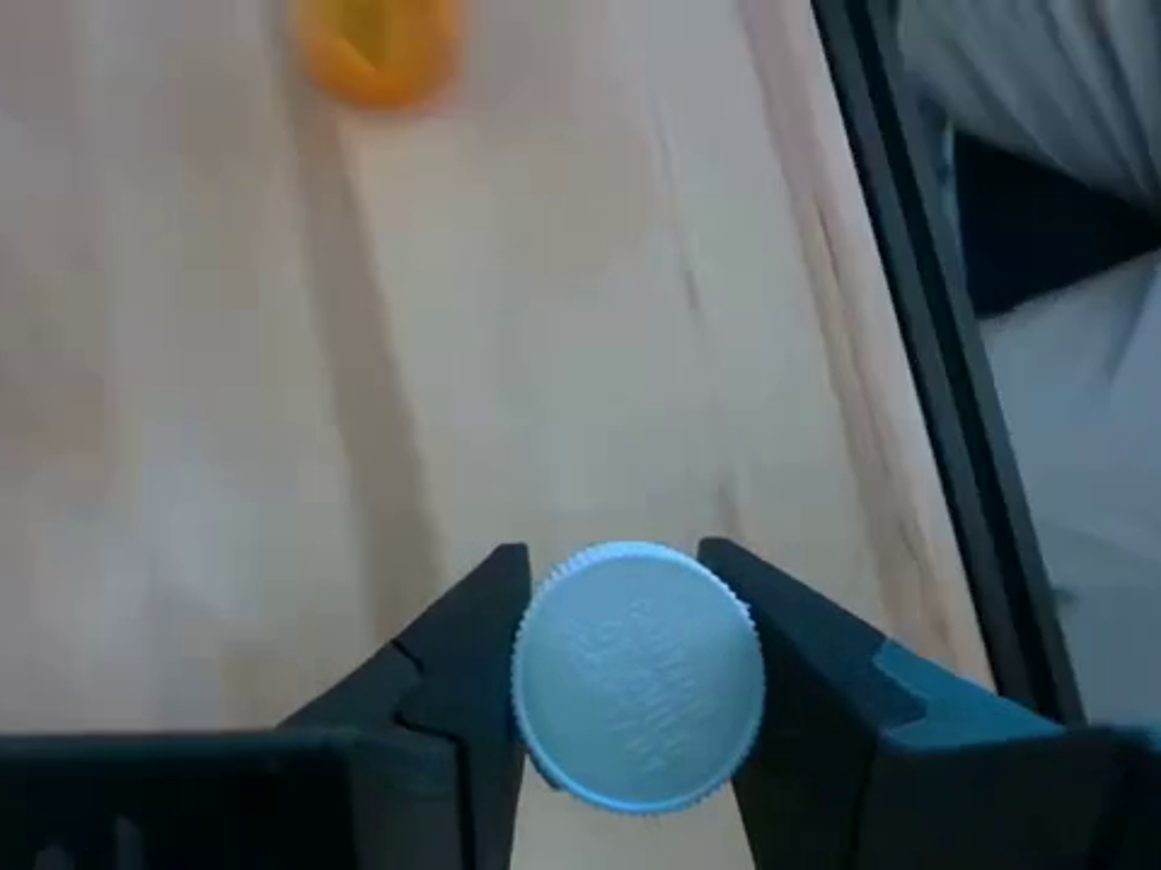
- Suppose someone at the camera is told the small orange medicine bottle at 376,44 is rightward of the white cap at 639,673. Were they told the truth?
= no
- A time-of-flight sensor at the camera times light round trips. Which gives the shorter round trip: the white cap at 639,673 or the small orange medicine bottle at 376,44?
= the white cap
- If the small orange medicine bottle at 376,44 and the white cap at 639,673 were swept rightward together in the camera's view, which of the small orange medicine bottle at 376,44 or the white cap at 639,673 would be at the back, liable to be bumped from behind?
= the small orange medicine bottle
